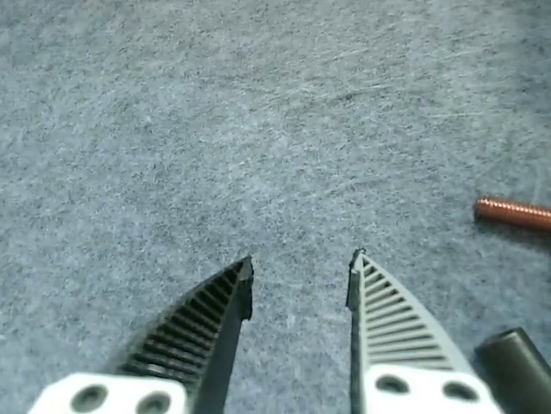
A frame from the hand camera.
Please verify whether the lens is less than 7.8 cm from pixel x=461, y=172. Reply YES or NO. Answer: NO
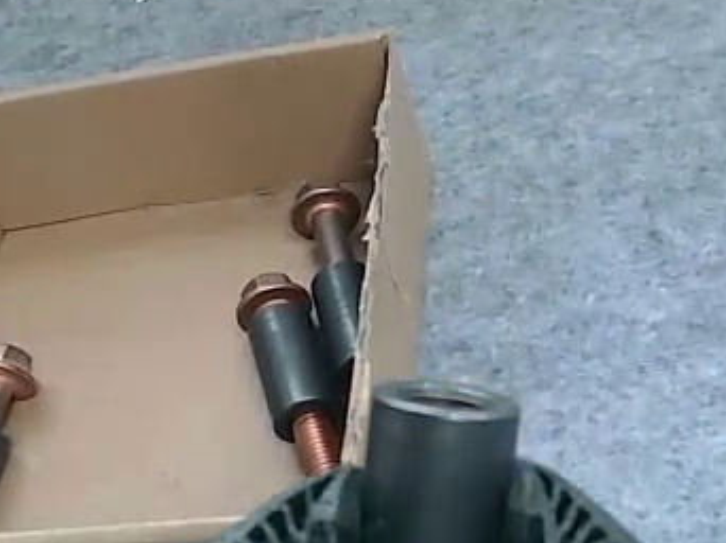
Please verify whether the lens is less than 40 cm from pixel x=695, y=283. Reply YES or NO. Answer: YES
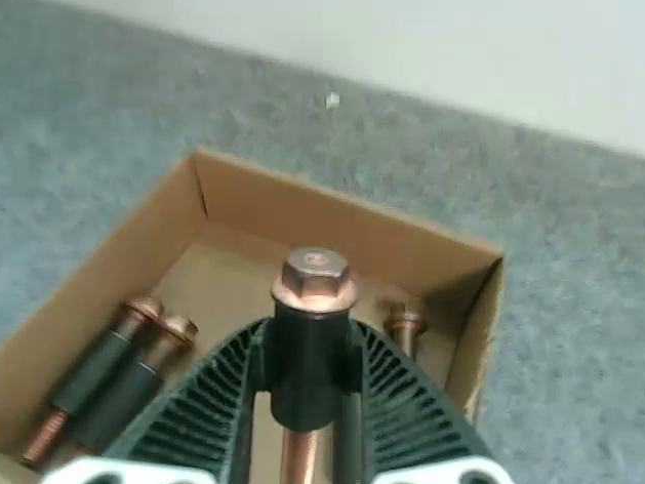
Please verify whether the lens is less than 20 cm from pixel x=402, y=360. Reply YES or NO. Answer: YES
